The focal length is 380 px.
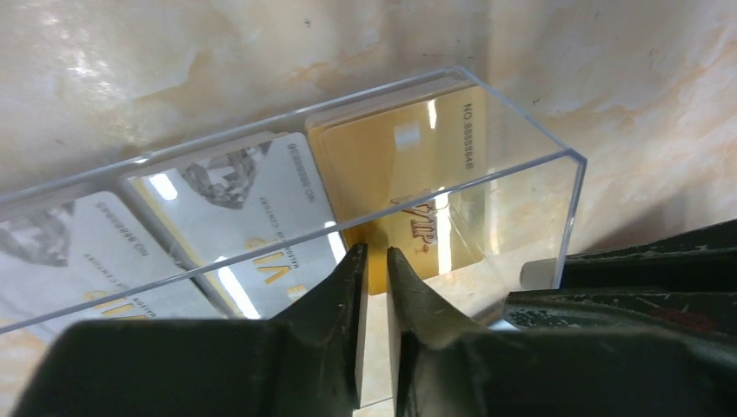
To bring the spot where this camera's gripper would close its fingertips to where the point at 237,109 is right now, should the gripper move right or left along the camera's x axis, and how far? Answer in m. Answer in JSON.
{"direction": "left", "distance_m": 0.045}

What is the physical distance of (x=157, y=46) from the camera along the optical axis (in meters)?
0.106

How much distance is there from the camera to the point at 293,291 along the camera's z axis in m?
0.169

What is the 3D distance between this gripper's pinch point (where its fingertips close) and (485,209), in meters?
0.061

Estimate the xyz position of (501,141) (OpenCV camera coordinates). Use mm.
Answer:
(52, -27, 152)

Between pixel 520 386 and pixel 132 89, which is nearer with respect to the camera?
pixel 520 386

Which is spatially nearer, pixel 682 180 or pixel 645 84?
pixel 645 84

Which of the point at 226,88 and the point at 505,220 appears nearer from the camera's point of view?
the point at 226,88

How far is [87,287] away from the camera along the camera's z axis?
0.135 meters

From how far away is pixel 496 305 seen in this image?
0.778 ft

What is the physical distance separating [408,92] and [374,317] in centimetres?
13.1

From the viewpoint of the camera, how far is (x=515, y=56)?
134 millimetres

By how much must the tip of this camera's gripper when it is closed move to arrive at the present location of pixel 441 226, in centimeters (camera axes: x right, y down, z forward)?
(2.9, -1.2, 1.3)

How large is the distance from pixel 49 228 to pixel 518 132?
171 millimetres

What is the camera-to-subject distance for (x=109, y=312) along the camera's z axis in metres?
0.144

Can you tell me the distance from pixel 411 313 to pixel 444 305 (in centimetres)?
1.0

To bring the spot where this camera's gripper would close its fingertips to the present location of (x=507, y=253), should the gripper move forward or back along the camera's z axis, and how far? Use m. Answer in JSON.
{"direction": "forward", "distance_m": 0.055}

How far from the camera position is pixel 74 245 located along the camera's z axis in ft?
0.409

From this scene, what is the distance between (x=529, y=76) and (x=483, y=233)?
0.255 ft

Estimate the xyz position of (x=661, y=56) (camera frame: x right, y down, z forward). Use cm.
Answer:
(11.5, -6.1, 14.8)

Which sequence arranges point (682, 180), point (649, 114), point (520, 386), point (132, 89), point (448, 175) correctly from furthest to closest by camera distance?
1. point (682, 180)
2. point (649, 114)
3. point (448, 175)
4. point (132, 89)
5. point (520, 386)

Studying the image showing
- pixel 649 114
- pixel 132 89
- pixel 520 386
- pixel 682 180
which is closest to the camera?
pixel 520 386

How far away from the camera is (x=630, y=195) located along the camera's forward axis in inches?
7.84

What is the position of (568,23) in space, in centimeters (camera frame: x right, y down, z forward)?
(6.8, -6.5, 13.0)

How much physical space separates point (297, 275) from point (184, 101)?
0.268ft

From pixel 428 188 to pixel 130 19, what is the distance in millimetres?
105

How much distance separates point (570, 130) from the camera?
16.2 centimetres
